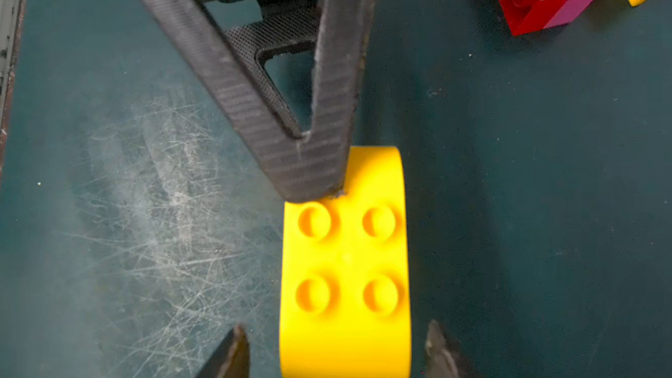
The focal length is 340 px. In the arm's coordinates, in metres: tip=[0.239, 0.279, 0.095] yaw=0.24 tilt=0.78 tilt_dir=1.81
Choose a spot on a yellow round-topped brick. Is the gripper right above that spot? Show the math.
Yellow round-topped brick: at (344, 271)
Going straight down, the gripper lands at: (328, 349)
Offset right in the image ~ 0.005 m
Offset up in the image ~ 0.019 m
Image right, in the arm's axes = (cos(yaw), sin(yaw)) = (cos(0.24), sin(0.24)) = (0.971, 0.238)
Image up, in the arm's axes = (-sin(yaw), cos(yaw)) = (-0.238, 0.971)
Move = offset right * image right + offset up * image up = 0.005 * (0.971, 0.238) + 0.019 * (-0.238, 0.971) = (0.000, 0.020) m
New position = tip + move = (0.239, 0.279) + (0.000, 0.020) = (0.239, 0.299) m
Distance to move = sqrt(0.000**2 + 0.020**2) = 0.02000 m
Lined up (within 0.02 m)? 0.02000 >= 0.02, so no
